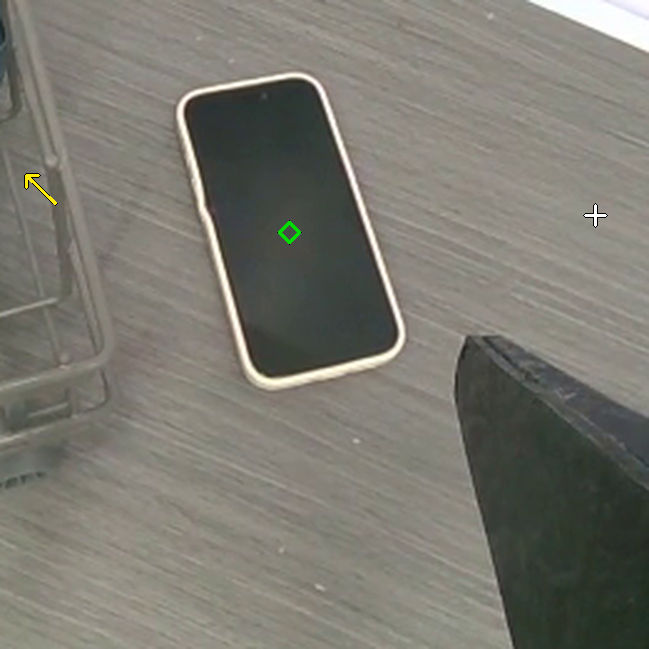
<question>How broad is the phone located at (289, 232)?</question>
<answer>7.7 centimetres</answer>
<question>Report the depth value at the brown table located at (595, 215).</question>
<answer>48.3 centimetres</answer>
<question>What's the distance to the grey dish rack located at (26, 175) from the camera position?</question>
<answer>46.1 centimetres</answer>
